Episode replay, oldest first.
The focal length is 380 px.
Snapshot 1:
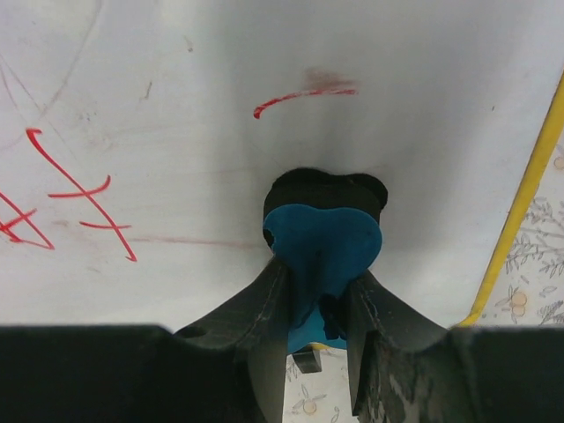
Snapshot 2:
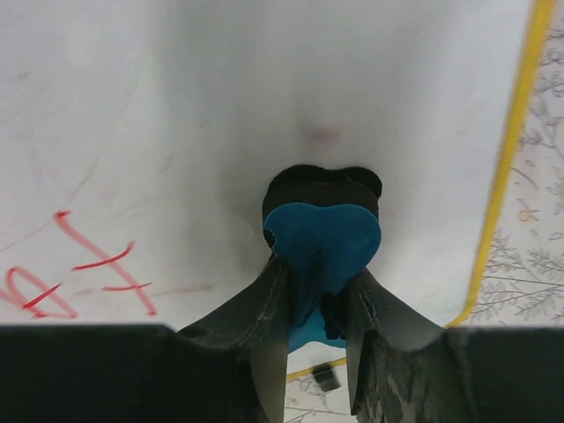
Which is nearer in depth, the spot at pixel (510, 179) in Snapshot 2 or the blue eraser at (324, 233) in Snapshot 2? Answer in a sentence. The nearer one is the blue eraser at (324, 233) in Snapshot 2.
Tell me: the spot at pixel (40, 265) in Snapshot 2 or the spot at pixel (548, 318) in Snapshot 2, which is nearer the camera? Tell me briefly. Should be the spot at pixel (40, 265) in Snapshot 2.
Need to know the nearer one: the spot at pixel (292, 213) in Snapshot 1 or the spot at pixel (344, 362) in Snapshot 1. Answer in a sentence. It looks like the spot at pixel (292, 213) in Snapshot 1 is nearer.
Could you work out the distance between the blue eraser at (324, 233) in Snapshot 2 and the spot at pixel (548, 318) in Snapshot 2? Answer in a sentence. My estimate is 25.2 cm.
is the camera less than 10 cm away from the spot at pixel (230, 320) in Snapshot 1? yes
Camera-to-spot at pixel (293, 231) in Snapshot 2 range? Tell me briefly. 11.2 cm or so.
